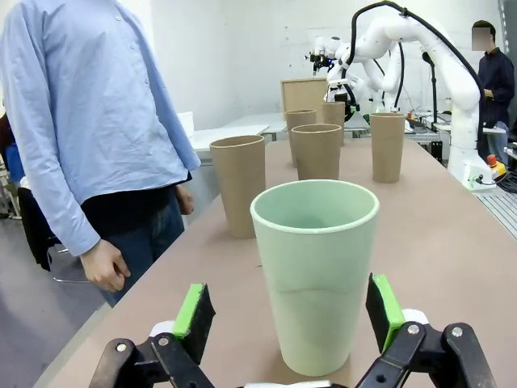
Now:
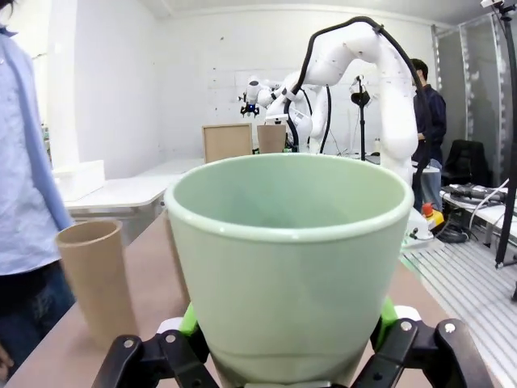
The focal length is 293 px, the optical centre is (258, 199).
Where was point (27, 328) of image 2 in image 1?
[144, 243]
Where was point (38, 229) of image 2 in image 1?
[165, 155]
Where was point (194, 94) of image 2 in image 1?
[268, 52]
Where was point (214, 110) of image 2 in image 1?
[288, 66]
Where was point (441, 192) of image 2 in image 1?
[504, 148]
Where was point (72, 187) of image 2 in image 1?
hidden
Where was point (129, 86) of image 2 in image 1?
[206, 45]
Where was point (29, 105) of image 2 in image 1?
[151, 54]
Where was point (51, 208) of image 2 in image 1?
[173, 139]
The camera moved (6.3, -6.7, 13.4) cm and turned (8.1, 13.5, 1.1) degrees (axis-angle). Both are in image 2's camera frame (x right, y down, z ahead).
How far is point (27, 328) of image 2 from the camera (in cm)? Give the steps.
In image 1: (144, 243)
Lens distortion: too large to triangulate
Depth ≈ 42.8 cm
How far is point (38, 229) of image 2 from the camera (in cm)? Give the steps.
In image 1: (165, 155)
Lens distortion: too large to triangulate
Depth ≈ 45.0 cm
